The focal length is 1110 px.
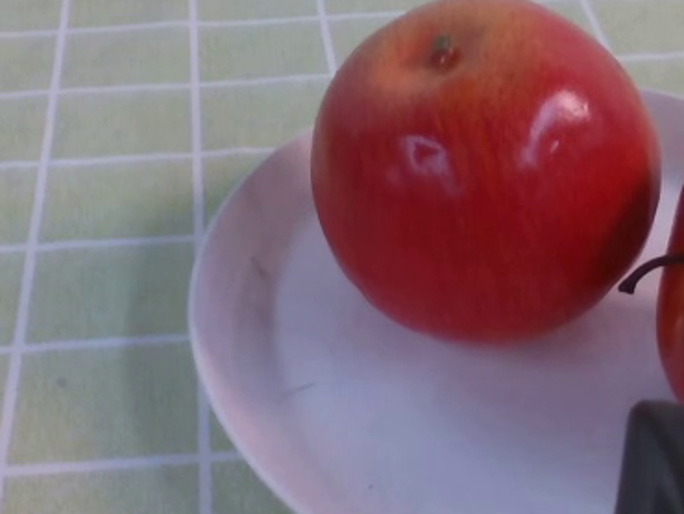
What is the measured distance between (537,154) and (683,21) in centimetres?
20.5

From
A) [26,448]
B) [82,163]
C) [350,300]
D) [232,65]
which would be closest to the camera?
[26,448]

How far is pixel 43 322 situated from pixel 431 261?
4.52 inches

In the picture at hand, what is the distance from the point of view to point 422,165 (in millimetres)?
232

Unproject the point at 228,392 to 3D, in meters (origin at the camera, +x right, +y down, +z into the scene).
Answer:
(-0.026, 0.031, 0.256)

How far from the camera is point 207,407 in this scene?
0.274 m

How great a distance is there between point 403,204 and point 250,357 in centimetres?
6.5

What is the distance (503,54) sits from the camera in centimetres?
23.7

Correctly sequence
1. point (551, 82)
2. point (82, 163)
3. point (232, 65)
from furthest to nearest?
point (232, 65), point (82, 163), point (551, 82)

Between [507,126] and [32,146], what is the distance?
0.593 feet

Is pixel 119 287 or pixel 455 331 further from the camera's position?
pixel 119 287

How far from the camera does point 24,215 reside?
0.327 meters

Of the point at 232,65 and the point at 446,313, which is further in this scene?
the point at 232,65

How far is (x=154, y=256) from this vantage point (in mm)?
314

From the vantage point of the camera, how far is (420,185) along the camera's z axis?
0.765 ft

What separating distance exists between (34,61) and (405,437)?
208 millimetres

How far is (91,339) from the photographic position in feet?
0.951

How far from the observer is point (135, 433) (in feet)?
0.877

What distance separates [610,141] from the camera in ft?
0.773

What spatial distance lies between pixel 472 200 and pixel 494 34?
0.038m

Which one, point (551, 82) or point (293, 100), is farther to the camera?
point (293, 100)

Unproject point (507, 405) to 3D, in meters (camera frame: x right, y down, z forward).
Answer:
(0.040, 0.036, 0.271)

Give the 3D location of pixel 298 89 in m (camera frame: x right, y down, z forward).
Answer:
(-0.015, -0.057, 0.376)
